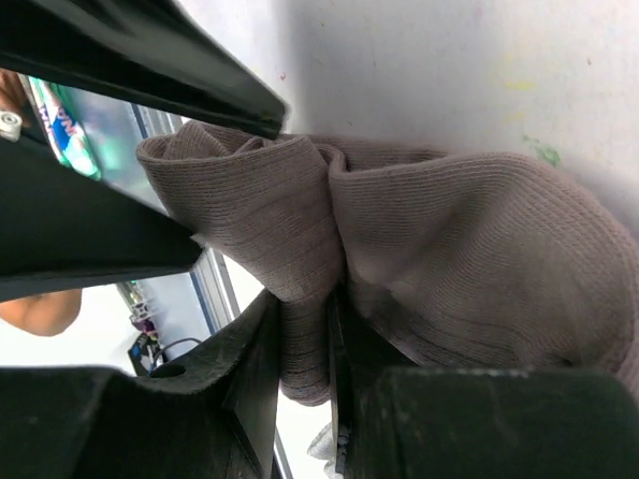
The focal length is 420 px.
Q: Point (14,219) closer than 4 centimeters to the lens? (yes/no)
A: no
Q: Please tell me the depth of point (47,408) as seen from the camera. In cm, please.
A: 3.2 centimeters
Q: What's the distance to point (244,473) from the camera position? In cm, please.
A: 7.9 centimeters
Q: closer to camera: point (226,170) or point (612,187)?
A: point (612,187)
Q: Would you say point (478,190) sits under 4 centimeters away from the camera? (yes/no)
A: no
